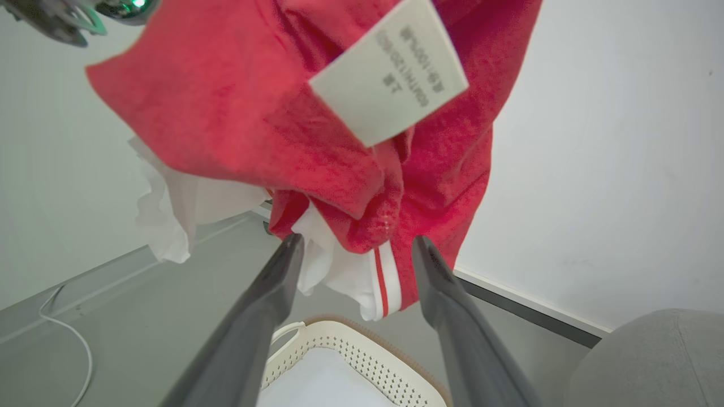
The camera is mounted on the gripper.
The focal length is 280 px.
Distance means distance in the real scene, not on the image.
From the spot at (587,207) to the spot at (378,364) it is 51.0 centimetres.
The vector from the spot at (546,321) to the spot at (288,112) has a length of 81.5 centimetres.
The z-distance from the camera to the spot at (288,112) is 8.1 centimetres.
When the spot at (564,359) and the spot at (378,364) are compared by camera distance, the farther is the spot at (564,359).
